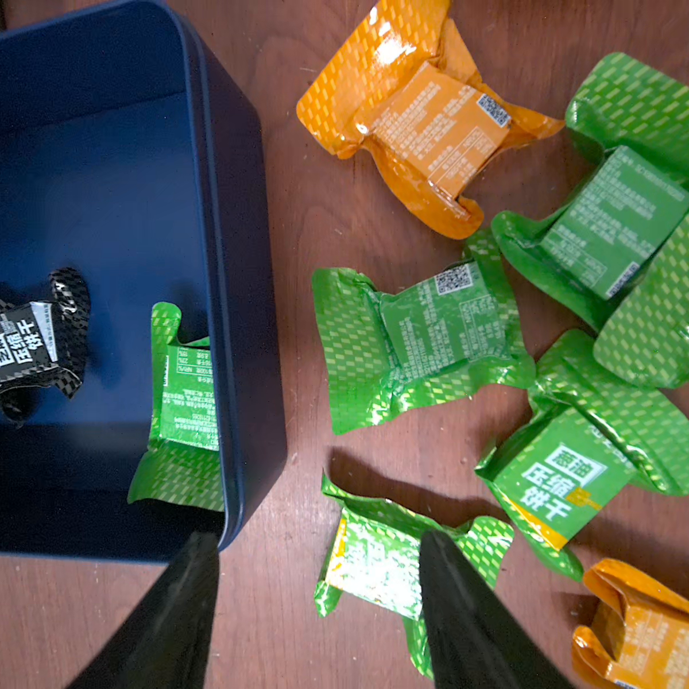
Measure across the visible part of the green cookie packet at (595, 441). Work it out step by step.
Real span ~ 6.8 cm
Endpoints: (508, 515), (656, 390)
Apparent span = sqrt((656 - 508)**2 + (515 - 390)**2) = 194 px
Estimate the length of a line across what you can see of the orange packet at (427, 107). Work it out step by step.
Real span ~ 7.0 cm
Endpoints: (346, 40), (490, 159)
Apparent span = sqrt((490 - 346)**2 + (159 - 40)**2) = 187 px
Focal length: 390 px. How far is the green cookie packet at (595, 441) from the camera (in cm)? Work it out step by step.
Depth = focal length * real span / apparent span = 390 * 6.8 / 194 = 13.7 cm
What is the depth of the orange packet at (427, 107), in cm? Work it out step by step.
Depth = focal length * real span / apparent span = 390 * 7.0 / 187 = 14.6 cm
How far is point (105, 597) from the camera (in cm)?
21.7
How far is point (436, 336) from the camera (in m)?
0.151
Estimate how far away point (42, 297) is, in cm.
20.9
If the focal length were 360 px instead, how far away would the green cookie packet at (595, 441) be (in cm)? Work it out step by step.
Depth = focal length * real span / apparent span = 360 * 6.8 / 194 = 12.6 cm
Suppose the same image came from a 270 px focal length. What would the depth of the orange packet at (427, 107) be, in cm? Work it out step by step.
Depth = focal length * real span / apparent span = 270 * 7.0 / 187 = 10.1 cm
